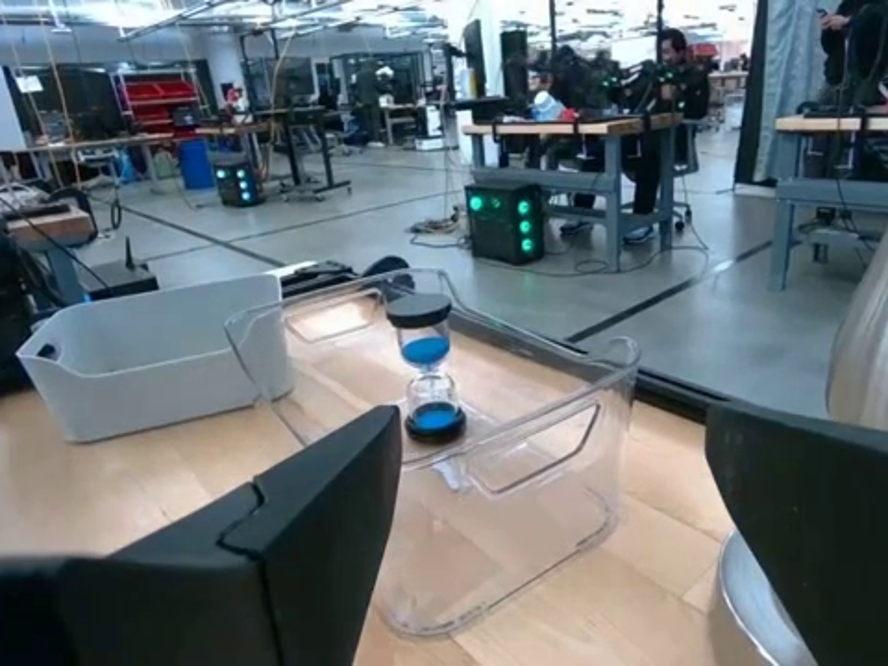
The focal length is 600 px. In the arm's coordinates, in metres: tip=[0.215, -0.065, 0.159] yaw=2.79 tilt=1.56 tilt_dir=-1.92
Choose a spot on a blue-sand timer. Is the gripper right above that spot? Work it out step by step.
Blue-sand timer: at (419, 311)
Spot straight below the gripper: below the image
Error right in the image ≈ -0.076 m
Error up in the image ≈ 0.289 m
Image right, in the arm's axes = (cos(yaw), sin(yaw)) = (cos(2.79), sin(2.79)) = (-0.939, 0.344)
Image up, in the arm's axes = (-sin(yaw), cos(yaw)) = (-0.344, -0.939)
Move = error right × image right + error up × image up = -0.076 × (-0.939, 0.344) + 0.289 × (-0.344, -0.939) = (-0.028, -0.298) m
Goal = tip + move = (0.215, -0.065) + (-0.028, -0.298) = (0.187, -0.363) m
Length of the move = √((-0.028)² + (-0.298)²) = 0.299 m
Lined up (within 0.02 m)? 0.299 ≥ 0.02, so no
